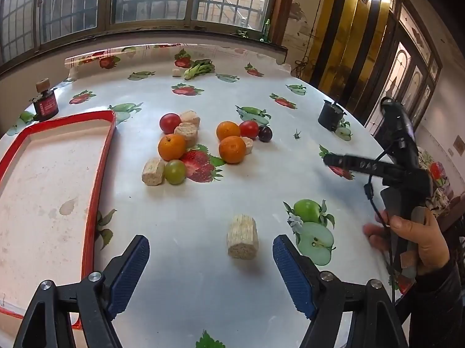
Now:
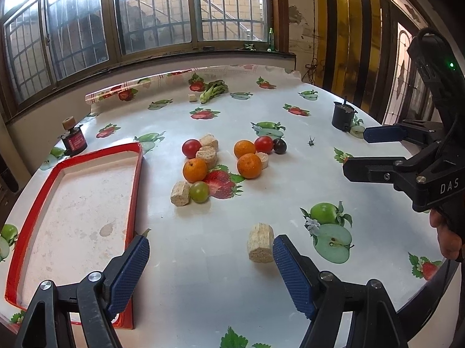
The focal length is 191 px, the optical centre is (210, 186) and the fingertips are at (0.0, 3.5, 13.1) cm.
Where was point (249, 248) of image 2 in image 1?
[229, 242]
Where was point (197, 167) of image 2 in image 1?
[175, 144]
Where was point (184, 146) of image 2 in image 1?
[162, 120]
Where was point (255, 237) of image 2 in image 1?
[237, 230]
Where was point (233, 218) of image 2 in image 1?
[211, 205]
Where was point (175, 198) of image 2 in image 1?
[147, 176]
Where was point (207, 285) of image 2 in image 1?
[179, 281]
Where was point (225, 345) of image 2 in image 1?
out of view
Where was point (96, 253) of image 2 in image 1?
[54, 234]
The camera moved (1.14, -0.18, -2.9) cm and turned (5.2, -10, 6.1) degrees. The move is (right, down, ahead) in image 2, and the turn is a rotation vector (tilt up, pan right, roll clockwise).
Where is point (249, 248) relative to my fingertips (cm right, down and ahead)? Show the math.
Same point in image 1: (229, 242)
Lens distortion: small
Corrected for the turn = (229, 242) rotated by (-5.2, 10, -6.1) degrees = (272, 260)
Disparity in x = 272 - 249 = 23 px
Pixels from centre = 272 - 210 = 62 px
Depth = (focal length * move right - pixels from centre * move ahead) / disparity = (191 * 1.14 - 62 * (-2.9)) / 23 = (217.74 - (-179.8)) / 23 = 397.54 / 23 = 17.3 cm
Right of the camera: about 3.7 cm
Down from the camera: about 5.9 cm
Offset = (right, down, depth) - fingertips = (3.7, 5.9, 17.3) - (0.0, 3.5, 13.1) = (3.7, 2.4, 4.2) cm
Between the fingers? no
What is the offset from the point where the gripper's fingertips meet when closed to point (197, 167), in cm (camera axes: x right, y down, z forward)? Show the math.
Same point in image 1: (175, 144)
Lens distortion: small
Corrected for the turn = (175, 144) rotated by (-5.2, 10, -6.1) degrees = (206, 165)
Disparity in x = 206 - 197 = 9 px, too small to triangulate
Estimated depth: about 26.5 cm
Right of the camera = (x - centre x) * depth / focal length = (197 - 210) * 26.5 / 191 = -1.8 cm
Down from the camera = (y - centre y) * depth / focal length = (167 - 186) * 26.5 / 191 = -2.6 cm
Offset = (right, down, depth) - fingertips = (-1.8, -2.6, 26.5) - (0.0, 3.5, 13.1) = (-1.8, -6.1, 13.4) cm
Between the fingers? no
